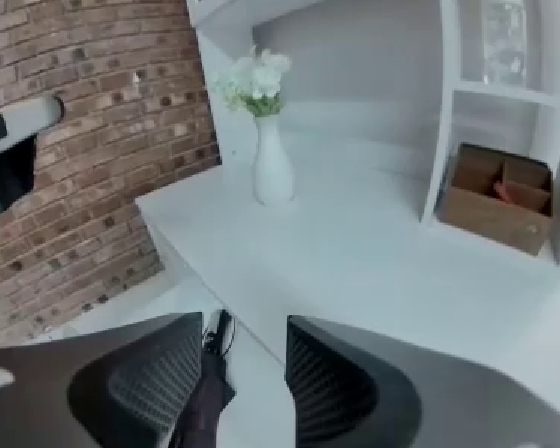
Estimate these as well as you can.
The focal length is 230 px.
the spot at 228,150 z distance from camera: 80.3 cm.
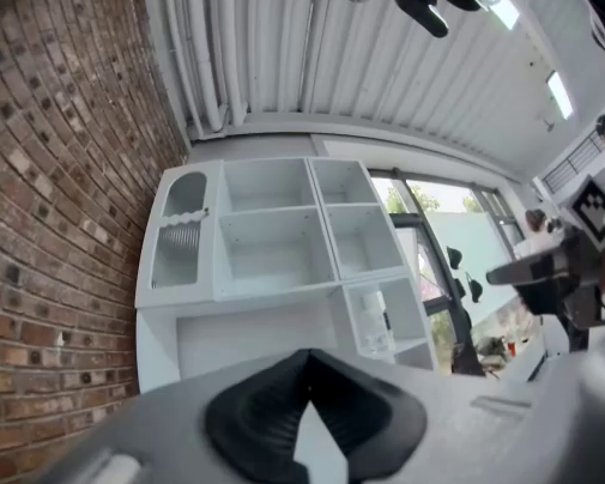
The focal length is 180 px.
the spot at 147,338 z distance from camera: 43.1 cm.
